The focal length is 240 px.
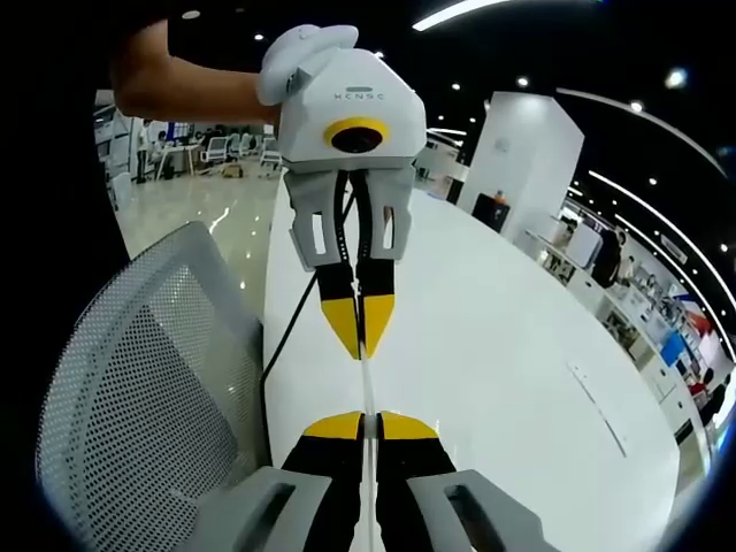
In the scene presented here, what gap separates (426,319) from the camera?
0.410 m

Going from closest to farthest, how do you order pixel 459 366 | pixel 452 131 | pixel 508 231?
pixel 459 366, pixel 508 231, pixel 452 131

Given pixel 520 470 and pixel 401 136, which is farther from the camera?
pixel 520 470

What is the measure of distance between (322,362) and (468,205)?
3.007 metres

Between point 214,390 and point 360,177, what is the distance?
224 mm

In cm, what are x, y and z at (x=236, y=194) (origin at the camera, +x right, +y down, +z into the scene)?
(-200.7, -153.5, 308.3)

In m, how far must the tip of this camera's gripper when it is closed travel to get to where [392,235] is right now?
0.099

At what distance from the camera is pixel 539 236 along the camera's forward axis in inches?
80.77

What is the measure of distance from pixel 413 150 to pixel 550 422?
1.366 ft

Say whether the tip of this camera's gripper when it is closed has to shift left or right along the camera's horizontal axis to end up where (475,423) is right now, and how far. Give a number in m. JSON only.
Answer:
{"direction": "right", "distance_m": 0.124}

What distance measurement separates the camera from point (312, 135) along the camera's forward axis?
0.088m

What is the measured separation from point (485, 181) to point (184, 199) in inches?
161.17

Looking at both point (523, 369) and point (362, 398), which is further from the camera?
point (523, 369)

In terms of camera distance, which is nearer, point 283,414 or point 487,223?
point 283,414

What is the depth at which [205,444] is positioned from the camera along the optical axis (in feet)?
0.455

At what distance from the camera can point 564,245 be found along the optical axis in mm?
1871

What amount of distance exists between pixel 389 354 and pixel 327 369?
9.0cm

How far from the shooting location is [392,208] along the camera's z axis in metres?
0.150

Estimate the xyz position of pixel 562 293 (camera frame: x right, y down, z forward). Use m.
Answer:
(0.844, -0.008, 0.807)

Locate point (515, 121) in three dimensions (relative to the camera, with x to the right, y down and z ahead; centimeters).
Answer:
(167.3, -198.0, 183.8)

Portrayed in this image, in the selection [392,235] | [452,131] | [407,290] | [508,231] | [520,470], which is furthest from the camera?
[452,131]

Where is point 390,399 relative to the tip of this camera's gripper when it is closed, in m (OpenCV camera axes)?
(0.014, 0.066, 0.137)

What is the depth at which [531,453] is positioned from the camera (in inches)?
8.69

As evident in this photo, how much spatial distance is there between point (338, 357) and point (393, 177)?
226 millimetres

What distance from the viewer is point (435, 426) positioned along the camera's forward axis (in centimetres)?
24.5

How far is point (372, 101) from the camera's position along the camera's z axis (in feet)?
0.247

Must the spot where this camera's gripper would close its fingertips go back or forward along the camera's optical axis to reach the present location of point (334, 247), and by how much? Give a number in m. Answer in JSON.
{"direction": "forward", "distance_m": 0.025}
